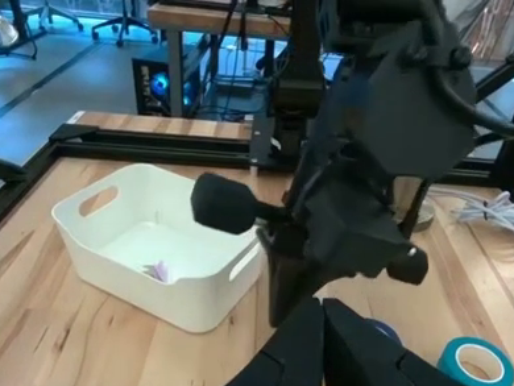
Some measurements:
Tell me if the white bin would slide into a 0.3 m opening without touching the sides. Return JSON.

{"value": true}

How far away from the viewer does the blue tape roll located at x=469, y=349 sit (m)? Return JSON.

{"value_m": 0.399}

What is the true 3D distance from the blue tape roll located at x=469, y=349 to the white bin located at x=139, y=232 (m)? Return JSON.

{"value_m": 0.392}

